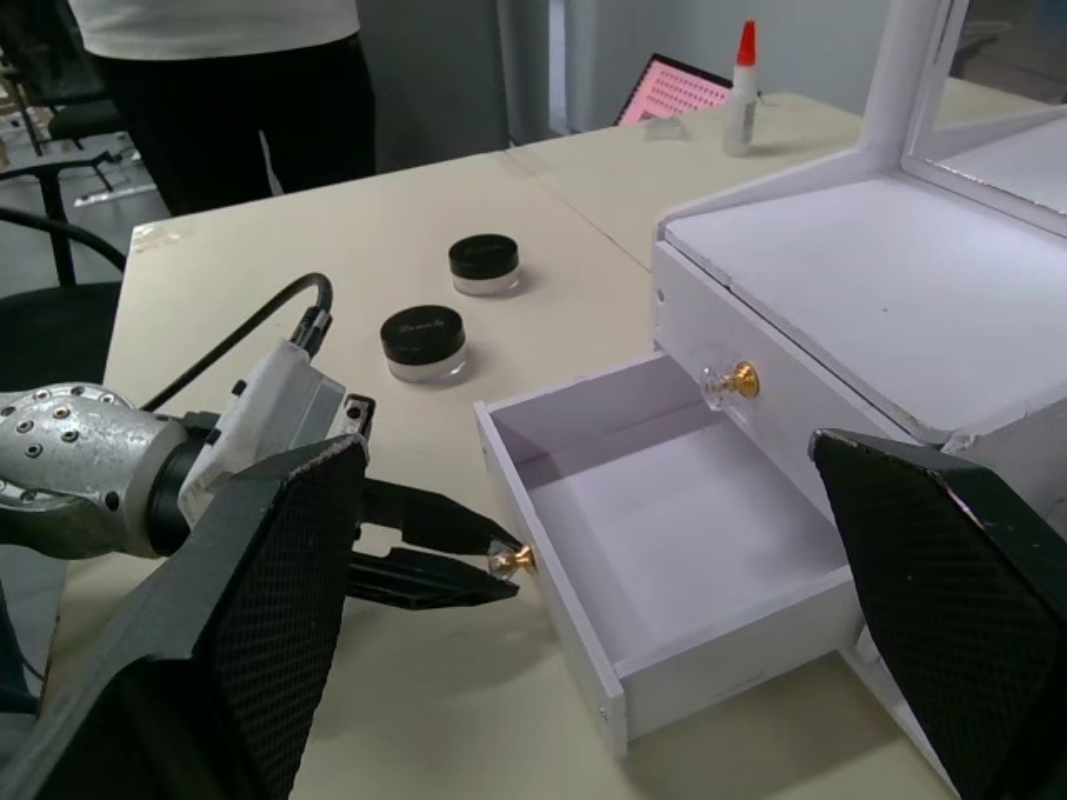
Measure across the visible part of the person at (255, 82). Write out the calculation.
Physical size ≈ 33.8 cm
Edges: (118, 109), (364, 61)
Size in the image = sqrt((364 - 118)^2 + (109 - 61)^2) = 251 px
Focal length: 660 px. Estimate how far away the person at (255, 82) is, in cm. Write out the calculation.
Distance = focal length * physical size / size in the image = 660 * 33.8 / 251 = 88.9 cm
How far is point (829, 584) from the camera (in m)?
0.216
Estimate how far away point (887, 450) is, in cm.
8.4
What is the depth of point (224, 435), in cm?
21.1
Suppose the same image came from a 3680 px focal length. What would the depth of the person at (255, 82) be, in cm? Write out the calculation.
Distance = focal length * physical size / size in the image = 3680 * 33.8 / 251 = 495.6 cm
